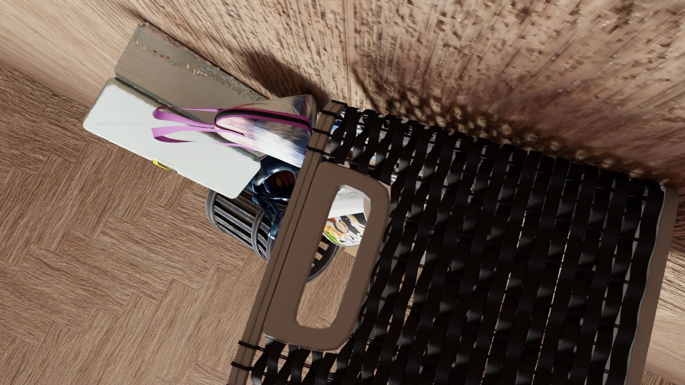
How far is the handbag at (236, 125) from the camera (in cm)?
51.9
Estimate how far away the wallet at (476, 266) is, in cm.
85.8
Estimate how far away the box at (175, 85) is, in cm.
56.9
